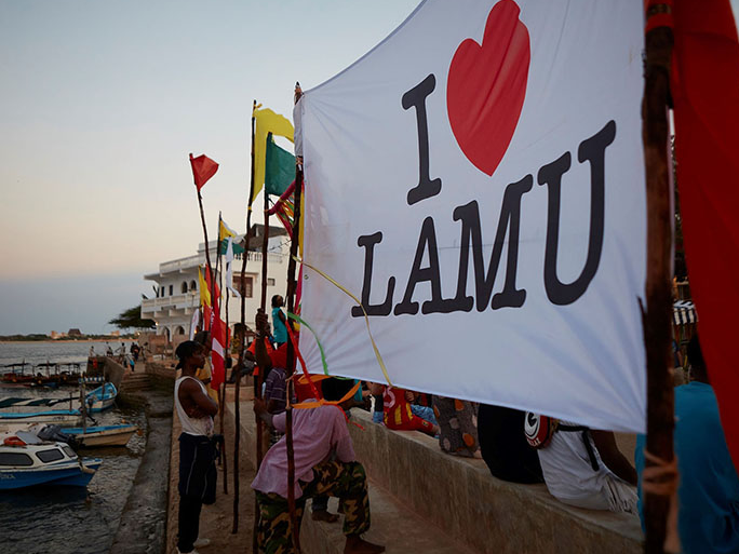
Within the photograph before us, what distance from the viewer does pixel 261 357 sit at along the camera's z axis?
382 cm

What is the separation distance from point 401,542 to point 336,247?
239 centimetres

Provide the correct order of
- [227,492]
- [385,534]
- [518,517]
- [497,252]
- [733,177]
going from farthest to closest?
[227,492] > [385,534] > [518,517] > [497,252] > [733,177]

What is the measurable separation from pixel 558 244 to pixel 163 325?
42.8 metres

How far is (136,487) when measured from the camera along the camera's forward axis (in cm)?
882

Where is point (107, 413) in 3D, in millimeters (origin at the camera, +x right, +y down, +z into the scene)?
(-13289, 6898, 25022)

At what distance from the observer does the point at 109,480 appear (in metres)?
12.6

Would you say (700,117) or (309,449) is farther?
(309,449)

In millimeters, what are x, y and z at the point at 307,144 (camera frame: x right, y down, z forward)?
(-389, -835, 3050)

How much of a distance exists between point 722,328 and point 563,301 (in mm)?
355

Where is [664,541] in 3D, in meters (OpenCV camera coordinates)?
(0.61, 0.55, 1.00)

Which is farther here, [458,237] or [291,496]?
[291,496]

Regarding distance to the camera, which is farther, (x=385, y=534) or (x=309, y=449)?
(x=385, y=534)

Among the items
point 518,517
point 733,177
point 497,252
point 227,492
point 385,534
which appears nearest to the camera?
point 733,177

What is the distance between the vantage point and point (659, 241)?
1.03 meters

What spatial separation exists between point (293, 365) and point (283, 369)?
1274 millimetres

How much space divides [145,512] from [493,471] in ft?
21.1

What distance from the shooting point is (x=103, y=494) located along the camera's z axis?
452 inches

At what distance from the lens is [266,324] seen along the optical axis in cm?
353

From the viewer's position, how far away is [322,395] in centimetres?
433

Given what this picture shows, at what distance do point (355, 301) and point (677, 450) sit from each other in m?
1.49

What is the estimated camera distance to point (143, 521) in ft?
23.3

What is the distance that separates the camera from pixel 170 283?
1550 inches
